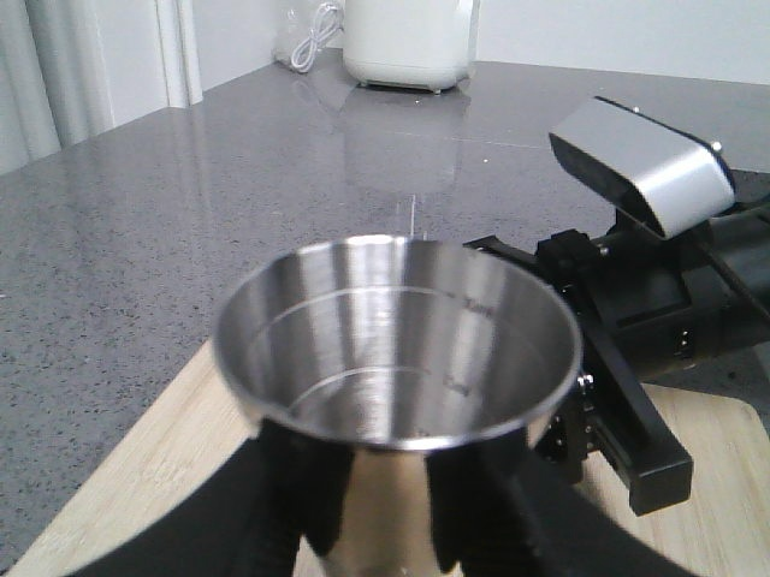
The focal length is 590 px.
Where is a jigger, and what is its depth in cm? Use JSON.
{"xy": [383, 355], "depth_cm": 11.6}
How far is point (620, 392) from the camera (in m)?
0.197
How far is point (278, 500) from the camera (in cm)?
7.9
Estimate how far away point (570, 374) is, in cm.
8.1
